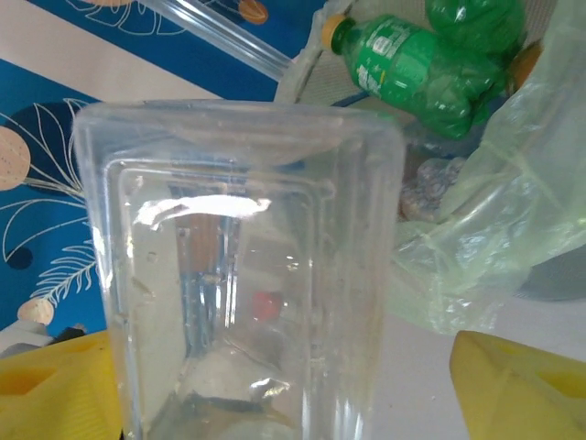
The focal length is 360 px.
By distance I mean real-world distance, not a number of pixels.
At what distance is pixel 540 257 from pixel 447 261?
37 mm

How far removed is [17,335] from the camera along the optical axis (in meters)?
0.138

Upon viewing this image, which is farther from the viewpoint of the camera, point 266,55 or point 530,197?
point 266,55

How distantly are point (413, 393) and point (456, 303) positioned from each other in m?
0.353

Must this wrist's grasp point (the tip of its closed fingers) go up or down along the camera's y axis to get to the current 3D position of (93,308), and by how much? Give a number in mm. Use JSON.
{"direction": "down", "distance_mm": 116}

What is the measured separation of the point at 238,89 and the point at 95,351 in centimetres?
76.9

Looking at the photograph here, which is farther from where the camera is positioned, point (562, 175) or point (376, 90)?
point (376, 90)

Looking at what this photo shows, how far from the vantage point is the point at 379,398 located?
0.508 meters

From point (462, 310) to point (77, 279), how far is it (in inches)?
23.92

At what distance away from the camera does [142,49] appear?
2.182ft

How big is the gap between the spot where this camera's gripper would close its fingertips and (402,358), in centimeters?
45.8

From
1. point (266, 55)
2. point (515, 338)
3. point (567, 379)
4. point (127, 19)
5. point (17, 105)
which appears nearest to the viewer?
point (567, 379)

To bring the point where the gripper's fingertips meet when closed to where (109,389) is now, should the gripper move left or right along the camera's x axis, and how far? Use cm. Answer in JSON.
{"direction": "left", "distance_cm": 4.2}

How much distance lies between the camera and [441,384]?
440mm

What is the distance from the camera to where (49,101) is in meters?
0.578

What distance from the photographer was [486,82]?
24.6 cm

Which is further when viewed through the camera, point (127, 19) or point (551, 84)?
point (127, 19)

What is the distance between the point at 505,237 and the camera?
149 mm

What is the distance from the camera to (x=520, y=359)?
0.246 feet

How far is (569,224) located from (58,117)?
684 mm

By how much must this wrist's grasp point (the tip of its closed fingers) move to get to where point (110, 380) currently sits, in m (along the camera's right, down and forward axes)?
(-0.042, 0.002, -0.014)

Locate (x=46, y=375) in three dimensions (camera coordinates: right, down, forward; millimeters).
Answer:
(-48, 30, 70)

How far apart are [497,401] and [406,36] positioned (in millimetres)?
263

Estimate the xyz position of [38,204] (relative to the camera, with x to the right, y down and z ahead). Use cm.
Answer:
(-40.1, -2.4, 56.6)

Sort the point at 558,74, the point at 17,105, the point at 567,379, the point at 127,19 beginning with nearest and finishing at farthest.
1. the point at 567,379
2. the point at 558,74
3. the point at 17,105
4. the point at 127,19

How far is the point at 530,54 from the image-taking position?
0.236 m

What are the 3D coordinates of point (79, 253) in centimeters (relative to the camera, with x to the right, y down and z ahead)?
(-35.3, 5.5, 59.5)
